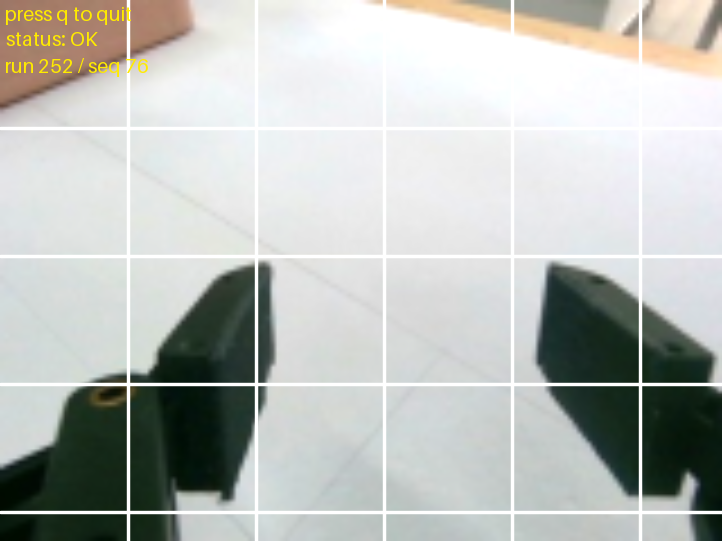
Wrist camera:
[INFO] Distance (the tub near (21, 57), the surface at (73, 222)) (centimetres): 17.1
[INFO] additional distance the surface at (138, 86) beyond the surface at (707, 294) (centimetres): 15.8
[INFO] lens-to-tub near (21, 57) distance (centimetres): 34.0
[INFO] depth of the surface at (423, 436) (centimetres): 16.8
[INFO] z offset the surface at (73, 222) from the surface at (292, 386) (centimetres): 7.4
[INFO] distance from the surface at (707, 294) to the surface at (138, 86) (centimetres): 37.9
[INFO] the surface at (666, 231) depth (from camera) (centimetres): 23.4
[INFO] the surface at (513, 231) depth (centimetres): 23.8
